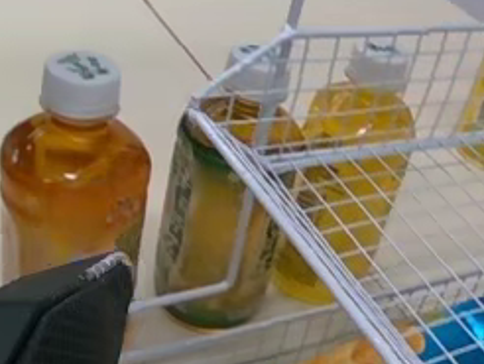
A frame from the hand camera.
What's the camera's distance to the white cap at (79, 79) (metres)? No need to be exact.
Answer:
0.29
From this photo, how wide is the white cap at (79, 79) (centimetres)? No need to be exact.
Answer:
3
